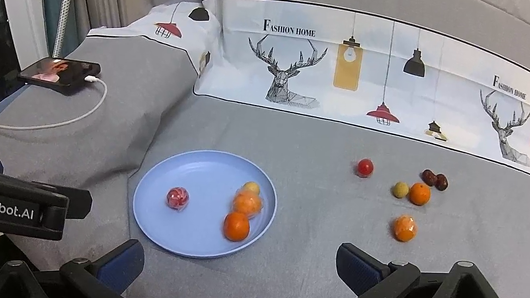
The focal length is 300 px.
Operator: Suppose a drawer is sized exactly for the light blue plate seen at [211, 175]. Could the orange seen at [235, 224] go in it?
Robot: yes
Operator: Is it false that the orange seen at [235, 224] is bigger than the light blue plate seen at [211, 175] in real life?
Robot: yes
